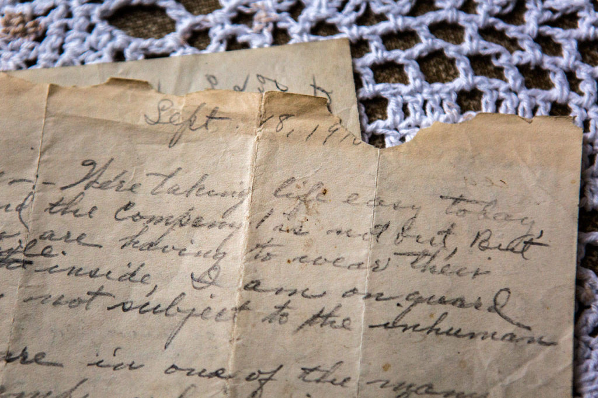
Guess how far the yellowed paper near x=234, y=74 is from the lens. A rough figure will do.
Its depth is about 16 cm.

